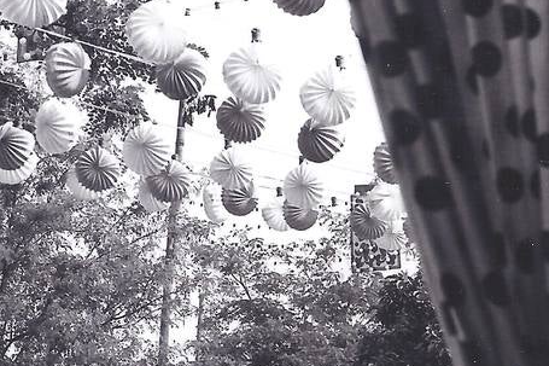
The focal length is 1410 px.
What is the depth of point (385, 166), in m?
9.500
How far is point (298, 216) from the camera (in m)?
10.305
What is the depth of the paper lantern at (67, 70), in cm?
902.3
